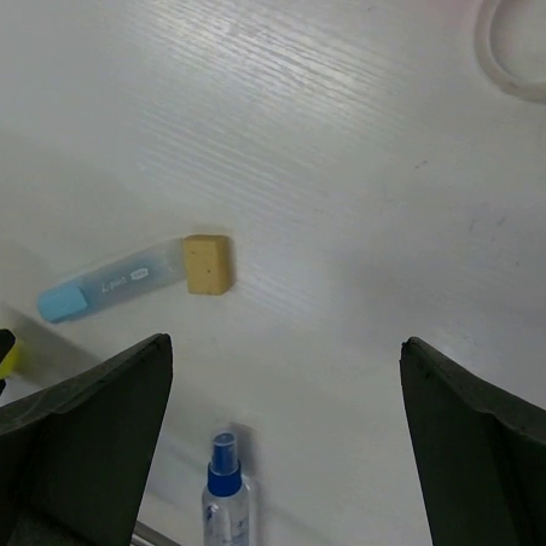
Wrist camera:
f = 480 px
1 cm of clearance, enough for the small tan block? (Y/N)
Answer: N
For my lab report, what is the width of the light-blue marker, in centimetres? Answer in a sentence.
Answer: Measured across, the light-blue marker comes to 2.4 cm.
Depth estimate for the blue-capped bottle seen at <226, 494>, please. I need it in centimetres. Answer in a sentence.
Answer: Relative to the camera, the blue-capped bottle seen at <226, 494> sits at a depth of 30.7 cm.
